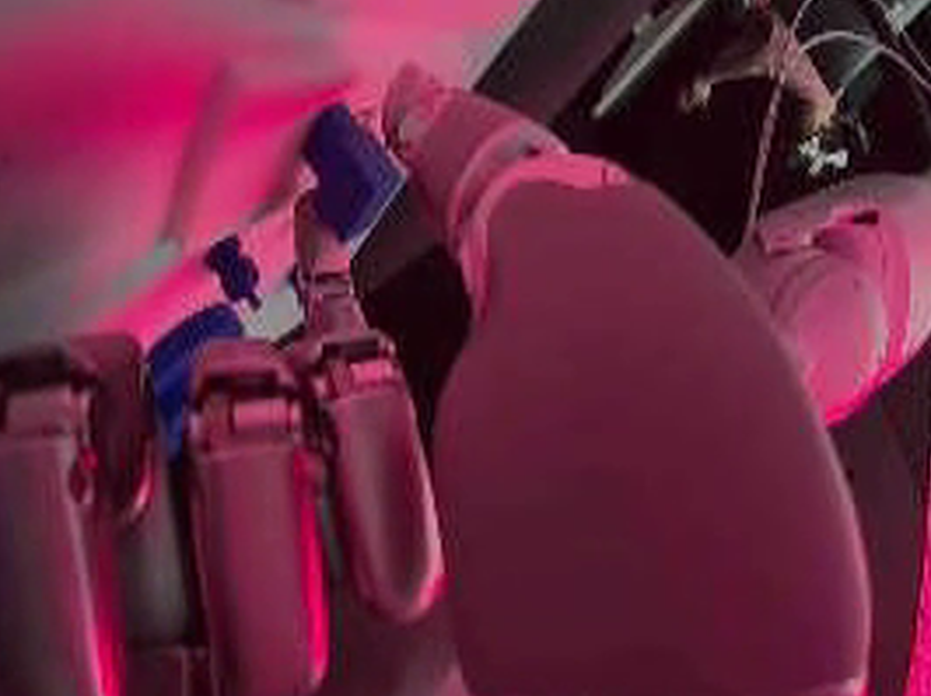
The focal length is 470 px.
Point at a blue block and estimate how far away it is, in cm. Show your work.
Position in the image: (355, 173)
Opposite edges: (309, 137), (378, 212)
Apparent size = √((378 - 309)² + (212 - 137)²) = 102 px
True size ≈ 2.7 cm
Depth = focal length · true size / apparent size = 470 · 2.7 / 102 = 12.4 cm
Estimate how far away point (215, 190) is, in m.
0.107
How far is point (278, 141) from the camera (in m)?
0.118
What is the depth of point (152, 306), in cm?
13.4
